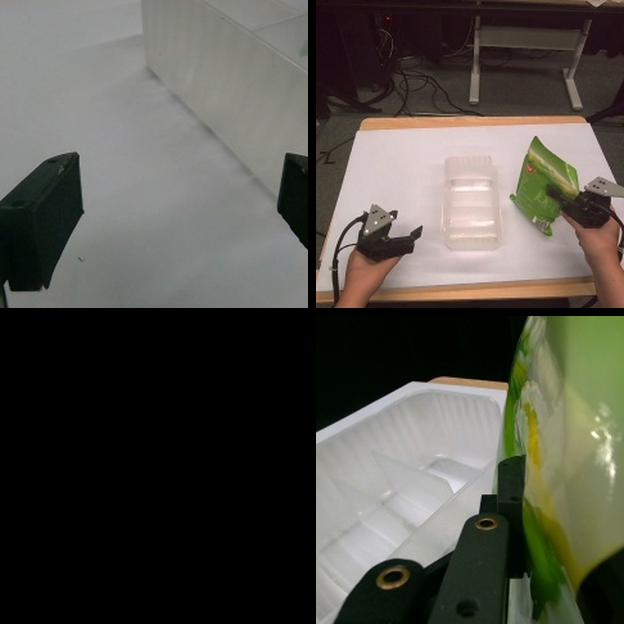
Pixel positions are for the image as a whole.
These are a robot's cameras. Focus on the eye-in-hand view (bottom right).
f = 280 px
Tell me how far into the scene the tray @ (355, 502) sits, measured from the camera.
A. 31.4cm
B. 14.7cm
A. 31.4cm
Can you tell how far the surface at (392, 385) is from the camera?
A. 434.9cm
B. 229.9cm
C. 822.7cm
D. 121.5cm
D. 121.5cm
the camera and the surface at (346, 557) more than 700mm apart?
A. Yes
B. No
B. No
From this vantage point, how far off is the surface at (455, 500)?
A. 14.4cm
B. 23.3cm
B. 23.3cm
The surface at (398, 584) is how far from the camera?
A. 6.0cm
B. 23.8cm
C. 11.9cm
A. 6.0cm
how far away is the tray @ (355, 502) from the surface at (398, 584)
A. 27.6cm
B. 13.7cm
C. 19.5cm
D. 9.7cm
A. 27.6cm
